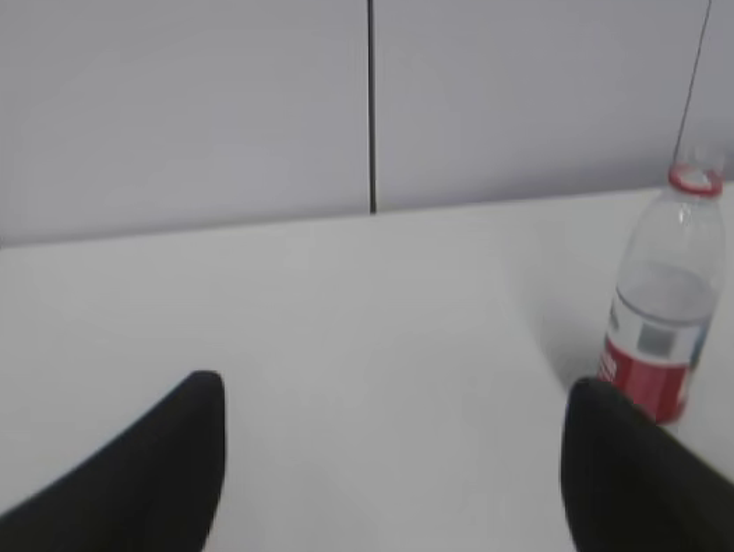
### What distance lies between the bottle at <663, 299> and the tips of the gripper?
about 30.3 cm

